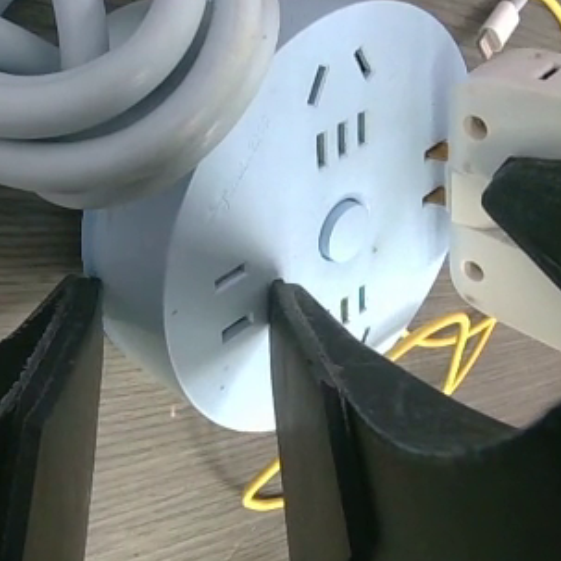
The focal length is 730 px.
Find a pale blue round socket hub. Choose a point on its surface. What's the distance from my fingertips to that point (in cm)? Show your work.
Where the fingertips would meet: pixel (185, 295), depth ~ 14.9 cm
Pale blue round socket hub: pixel (321, 221), depth ~ 15.0 cm
Ahead = object depth - fingertip depth = 15.0 - 14.9 = 0.1 cm
Right of the fingertips ~ 2.8 cm
Down from the fingertips ~ -1.5 cm
Straight-line distance = sqrt(ahead**2 + right**2 + down**2) = sqrt(0.1**2 + 2.8**2 + (-1.5)**2) = 3.2 cm
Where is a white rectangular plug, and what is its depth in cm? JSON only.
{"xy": [534, 121], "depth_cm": 14.2}
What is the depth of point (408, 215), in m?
0.17
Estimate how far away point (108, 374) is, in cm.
17.1
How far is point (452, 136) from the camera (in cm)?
16.0
